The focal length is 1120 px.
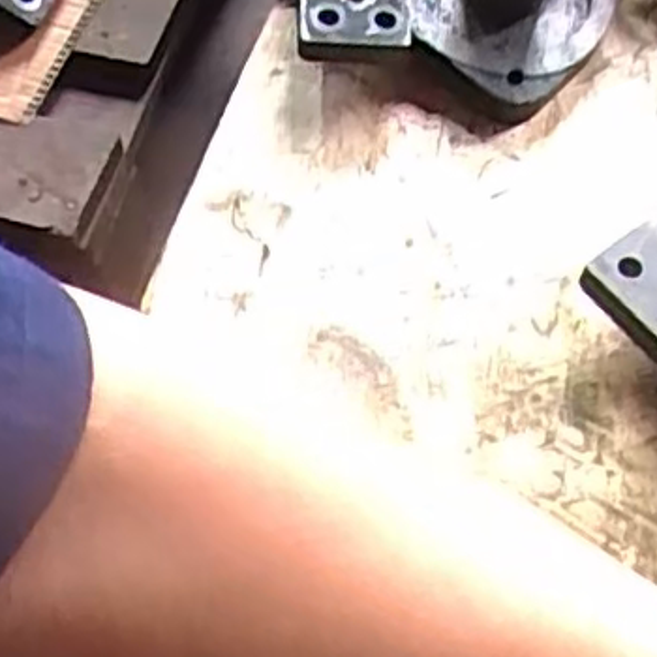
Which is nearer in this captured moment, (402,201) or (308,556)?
(308,556)

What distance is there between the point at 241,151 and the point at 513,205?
149 millimetres

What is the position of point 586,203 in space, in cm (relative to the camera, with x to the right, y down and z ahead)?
(13.8, -6.7, 60.1)

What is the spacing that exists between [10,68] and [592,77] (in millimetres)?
337

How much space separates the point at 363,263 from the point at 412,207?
43 mm

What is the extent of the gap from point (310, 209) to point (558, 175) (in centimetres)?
13.6

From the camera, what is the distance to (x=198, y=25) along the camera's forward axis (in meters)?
0.731

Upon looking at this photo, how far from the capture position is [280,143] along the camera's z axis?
60.8cm

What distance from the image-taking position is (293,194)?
1.949 ft

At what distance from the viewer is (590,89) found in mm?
629

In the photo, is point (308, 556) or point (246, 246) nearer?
point (308, 556)

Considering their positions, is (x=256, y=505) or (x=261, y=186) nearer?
(x=256, y=505)

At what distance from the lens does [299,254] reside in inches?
22.96

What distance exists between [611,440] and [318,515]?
15.34 inches

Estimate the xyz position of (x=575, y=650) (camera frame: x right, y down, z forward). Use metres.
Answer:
(0.044, 0.057, 0.199)

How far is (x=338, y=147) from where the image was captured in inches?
23.69

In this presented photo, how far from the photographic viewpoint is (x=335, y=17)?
1.897 feet

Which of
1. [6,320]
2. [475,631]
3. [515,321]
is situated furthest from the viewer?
[515,321]

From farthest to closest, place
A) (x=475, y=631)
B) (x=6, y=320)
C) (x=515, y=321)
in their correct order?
(x=515, y=321) → (x=475, y=631) → (x=6, y=320)

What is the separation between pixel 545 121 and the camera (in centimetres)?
61.9

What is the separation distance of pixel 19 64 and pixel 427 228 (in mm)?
264

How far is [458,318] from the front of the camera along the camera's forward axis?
57.3 cm

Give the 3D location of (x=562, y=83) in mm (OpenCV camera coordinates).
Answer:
(128, -135, 620)
